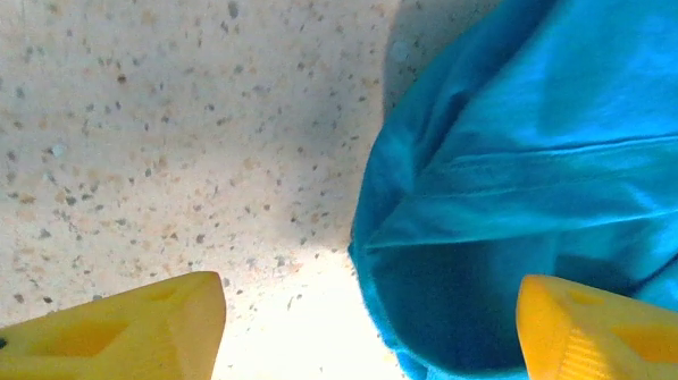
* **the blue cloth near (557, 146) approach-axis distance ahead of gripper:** 2.9 cm
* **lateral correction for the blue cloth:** right by 4.6 cm
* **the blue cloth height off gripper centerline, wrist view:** up by 2.1 cm
